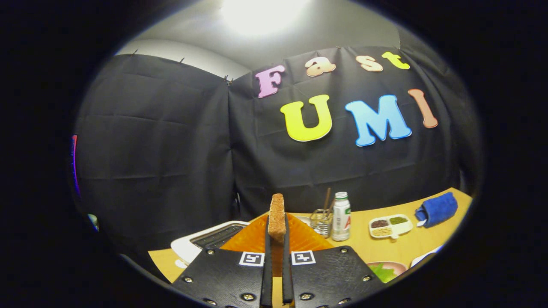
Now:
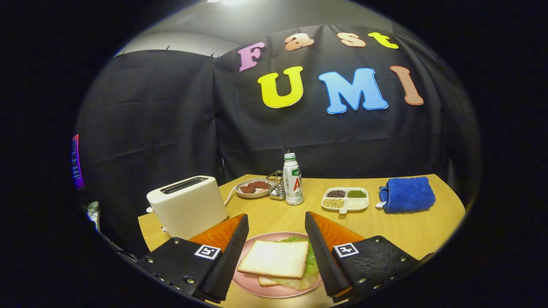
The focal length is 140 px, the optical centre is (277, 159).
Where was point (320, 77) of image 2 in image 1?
[346, 106]
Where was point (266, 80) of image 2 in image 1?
[291, 110]
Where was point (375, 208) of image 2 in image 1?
[417, 227]
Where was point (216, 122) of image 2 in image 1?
[232, 154]
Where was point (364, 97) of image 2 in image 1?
[390, 126]
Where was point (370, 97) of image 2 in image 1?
[396, 126]
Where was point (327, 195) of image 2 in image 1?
[371, 226]
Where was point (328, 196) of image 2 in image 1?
[373, 227]
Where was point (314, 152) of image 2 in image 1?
[344, 187]
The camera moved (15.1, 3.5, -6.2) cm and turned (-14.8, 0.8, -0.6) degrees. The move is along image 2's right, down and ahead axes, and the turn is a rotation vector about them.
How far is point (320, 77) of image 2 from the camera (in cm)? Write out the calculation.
Same point in image 1: (346, 106)
Lens distortion: too large to triangulate
Depth by eye ≈ 64.3 cm
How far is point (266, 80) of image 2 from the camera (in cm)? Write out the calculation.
Same point in image 1: (291, 110)
Lens distortion: too large to triangulate
Depth by eye ≈ 79.4 cm
